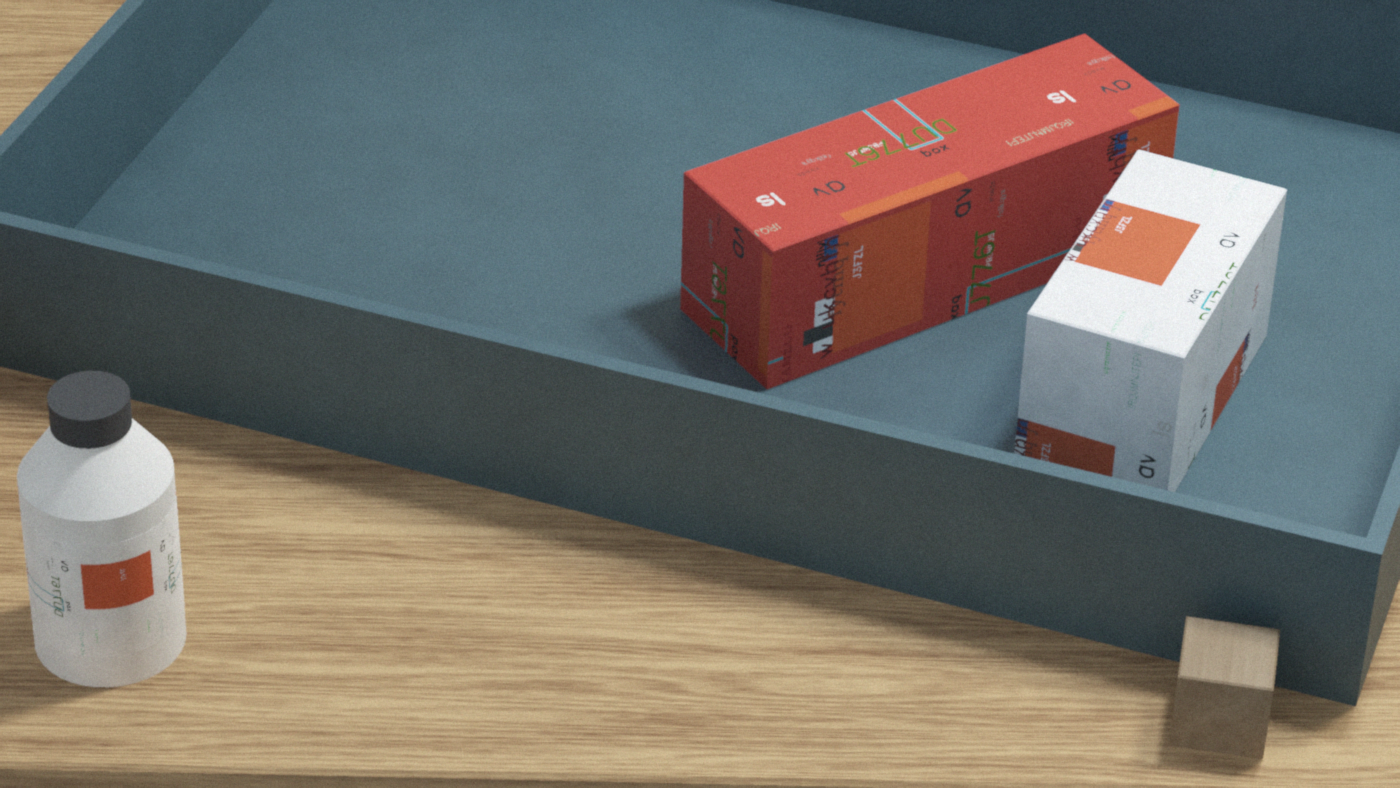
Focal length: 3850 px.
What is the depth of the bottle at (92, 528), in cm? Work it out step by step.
Real size ≈ 5.7 cm
Opposite edges: (23, 535), (177, 521)
Size in pixels = sqrt((177 - 23)^2 + (535 - 521)^2) = 155 px
Depth = focal length * real size / size in pixels = 3850 * 5.7 / 155 = 141.6 cm
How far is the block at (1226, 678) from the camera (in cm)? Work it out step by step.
Real size ≈ 4.8 cm
Opposite edges: (1216, 751), (1234, 623)
Size in pixels = sqrt((1234 - 1216)^2 + (751 - 623)^2) = 129 px
Depth = focal length * real size / size in pixels = 3850 * 4.8 / 129 = 143.3 cm
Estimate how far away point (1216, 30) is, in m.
1.77
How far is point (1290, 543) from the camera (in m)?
1.43
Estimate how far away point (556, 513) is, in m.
1.54
